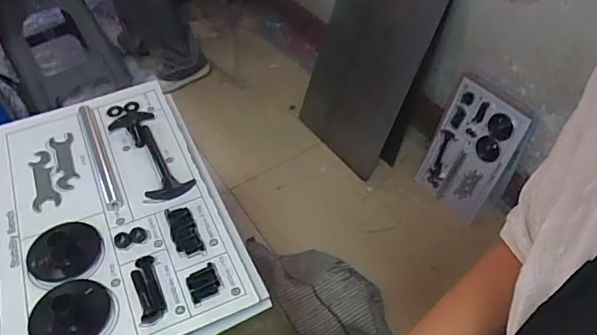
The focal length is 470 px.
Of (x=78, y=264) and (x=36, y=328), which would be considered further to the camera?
(x=78, y=264)

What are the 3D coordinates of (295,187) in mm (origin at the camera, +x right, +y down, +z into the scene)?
(-10, 66, 1558)

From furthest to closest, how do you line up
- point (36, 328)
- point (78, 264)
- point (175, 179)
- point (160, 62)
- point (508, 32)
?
point (160, 62) → point (508, 32) → point (175, 179) → point (78, 264) → point (36, 328)

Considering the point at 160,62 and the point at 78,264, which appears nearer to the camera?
the point at 78,264

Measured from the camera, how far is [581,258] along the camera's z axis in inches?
10.18

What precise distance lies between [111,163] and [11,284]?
0.17m

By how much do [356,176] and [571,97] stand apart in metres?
0.64

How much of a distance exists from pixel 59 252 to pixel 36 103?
1.66 meters

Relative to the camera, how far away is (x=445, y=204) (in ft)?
4.73

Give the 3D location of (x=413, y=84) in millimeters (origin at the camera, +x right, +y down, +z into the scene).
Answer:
(330, -240, 1353)

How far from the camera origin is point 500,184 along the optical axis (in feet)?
4.35

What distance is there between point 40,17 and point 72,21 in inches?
4.56

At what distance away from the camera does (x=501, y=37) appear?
1.21 metres

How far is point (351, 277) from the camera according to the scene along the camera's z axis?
3.906 ft

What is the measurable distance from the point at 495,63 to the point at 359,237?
61.4 centimetres

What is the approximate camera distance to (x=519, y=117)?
122.9cm

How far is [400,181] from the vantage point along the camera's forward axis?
1.54m

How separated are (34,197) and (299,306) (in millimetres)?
702

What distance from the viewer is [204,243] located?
0.50 m

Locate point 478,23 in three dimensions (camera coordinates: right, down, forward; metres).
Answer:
(0.494, -0.398, 1.293)

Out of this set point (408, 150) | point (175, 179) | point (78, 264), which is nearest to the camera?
point (78, 264)

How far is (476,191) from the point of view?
136.2 cm

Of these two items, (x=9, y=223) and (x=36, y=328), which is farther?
(x=9, y=223)
